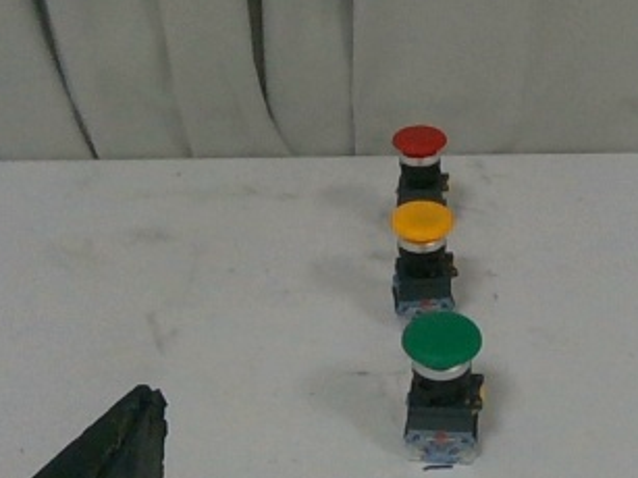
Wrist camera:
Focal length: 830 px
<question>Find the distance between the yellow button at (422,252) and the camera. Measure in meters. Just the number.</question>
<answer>0.484</answer>
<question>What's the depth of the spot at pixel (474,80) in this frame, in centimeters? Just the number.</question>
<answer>65.1</answer>
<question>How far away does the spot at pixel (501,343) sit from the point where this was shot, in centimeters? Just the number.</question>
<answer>50.3</answer>
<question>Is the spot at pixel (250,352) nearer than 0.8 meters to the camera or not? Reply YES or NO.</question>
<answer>YES</answer>
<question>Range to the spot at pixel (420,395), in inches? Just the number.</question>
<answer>16.2</answer>
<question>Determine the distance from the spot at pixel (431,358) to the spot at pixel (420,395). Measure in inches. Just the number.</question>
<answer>1.0</answer>
